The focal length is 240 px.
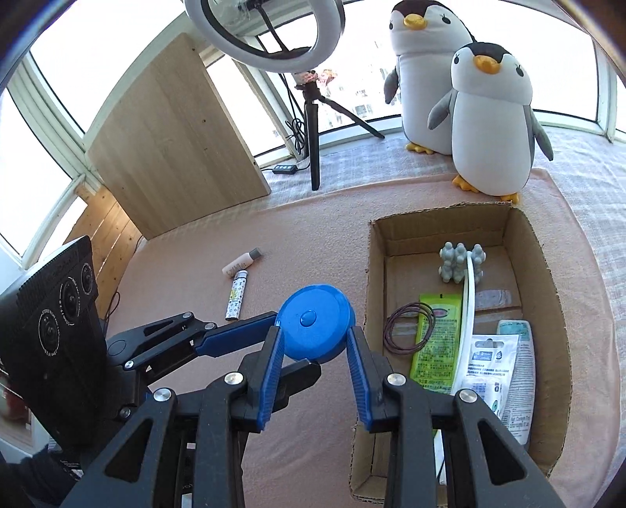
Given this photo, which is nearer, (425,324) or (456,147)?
(425,324)

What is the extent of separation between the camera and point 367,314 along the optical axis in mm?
192

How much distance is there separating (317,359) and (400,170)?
35.8 cm

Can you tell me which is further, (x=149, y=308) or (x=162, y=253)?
(x=162, y=253)

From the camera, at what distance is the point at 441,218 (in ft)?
0.725

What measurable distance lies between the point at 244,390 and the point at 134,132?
64.6 centimetres

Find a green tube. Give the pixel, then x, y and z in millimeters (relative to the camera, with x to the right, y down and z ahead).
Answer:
(432, 344), at (108, 67, 194)

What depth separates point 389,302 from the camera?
24.9 centimetres

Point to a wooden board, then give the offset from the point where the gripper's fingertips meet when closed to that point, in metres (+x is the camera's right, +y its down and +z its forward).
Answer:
[171, 141], offset (-0.317, -0.326, 0.282)

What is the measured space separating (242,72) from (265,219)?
1.043 ft

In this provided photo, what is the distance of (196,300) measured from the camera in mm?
401

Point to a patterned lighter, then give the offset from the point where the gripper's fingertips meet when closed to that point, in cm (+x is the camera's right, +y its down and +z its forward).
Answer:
(236, 294), offset (-11.6, -0.1, 21.8)

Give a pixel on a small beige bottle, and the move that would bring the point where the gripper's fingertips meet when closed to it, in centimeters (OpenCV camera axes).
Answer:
(240, 263), offset (-11.8, -4.8, 24.3)

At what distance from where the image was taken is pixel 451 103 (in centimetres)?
21.1

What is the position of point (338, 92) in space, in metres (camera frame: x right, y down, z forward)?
(0.052, -0.381, 0.409)

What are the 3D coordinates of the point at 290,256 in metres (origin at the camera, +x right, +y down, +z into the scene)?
(-0.034, -0.022, 0.356)

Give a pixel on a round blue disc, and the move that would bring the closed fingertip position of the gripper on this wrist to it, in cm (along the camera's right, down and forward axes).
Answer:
(313, 319), offset (-0.2, -1.0, 0.3)

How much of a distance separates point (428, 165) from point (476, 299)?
0.824 feet

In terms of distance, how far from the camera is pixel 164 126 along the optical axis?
0.382 metres

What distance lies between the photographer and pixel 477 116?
18.4cm

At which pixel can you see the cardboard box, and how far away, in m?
[375,273], 0.229 m

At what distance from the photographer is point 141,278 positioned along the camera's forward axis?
1.887ft

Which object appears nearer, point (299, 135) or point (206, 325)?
point (206, 325)
